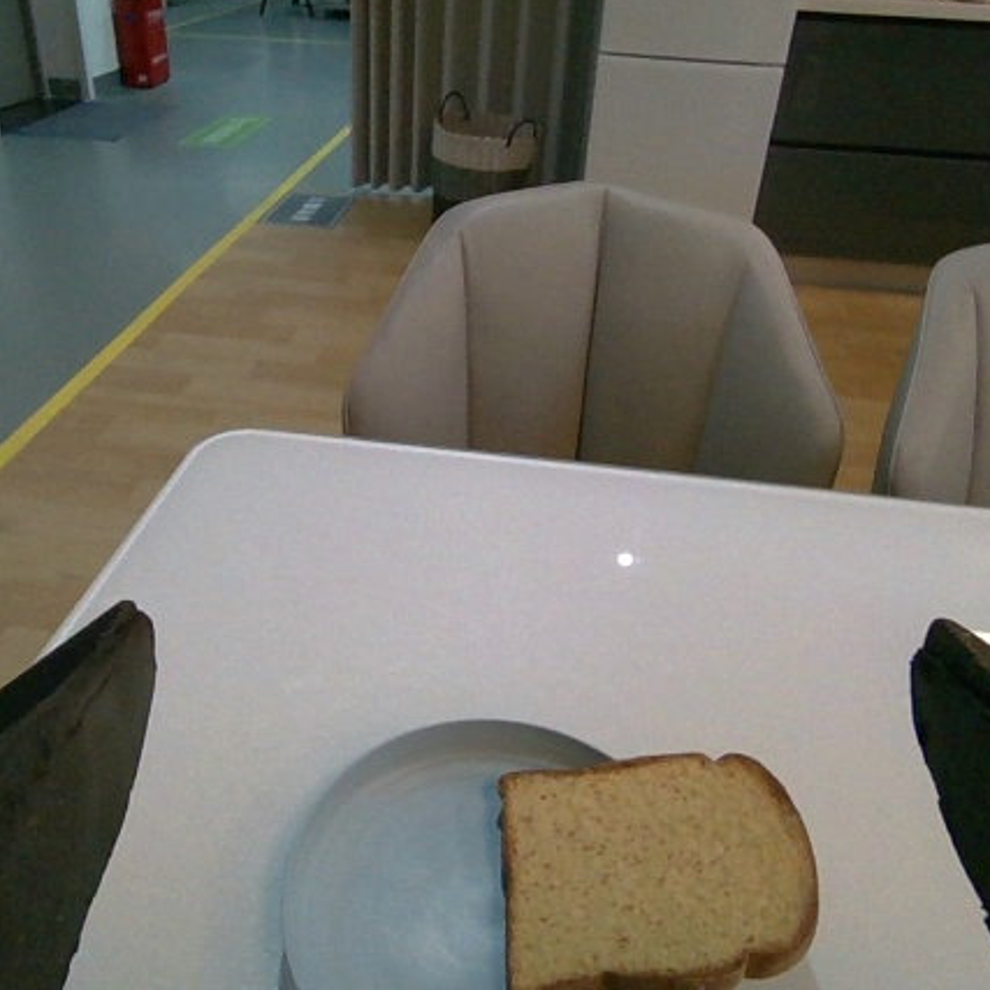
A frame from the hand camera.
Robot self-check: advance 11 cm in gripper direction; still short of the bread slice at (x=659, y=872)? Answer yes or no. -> yes
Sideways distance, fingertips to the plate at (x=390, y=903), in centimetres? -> 3.3 cm to the left
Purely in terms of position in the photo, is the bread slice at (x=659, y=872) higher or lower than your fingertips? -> lower
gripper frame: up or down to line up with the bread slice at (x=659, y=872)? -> down
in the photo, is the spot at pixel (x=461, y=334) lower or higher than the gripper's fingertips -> higher
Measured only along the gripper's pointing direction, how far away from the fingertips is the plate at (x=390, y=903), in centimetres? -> 19.3 cm
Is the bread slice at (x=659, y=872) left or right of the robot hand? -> right
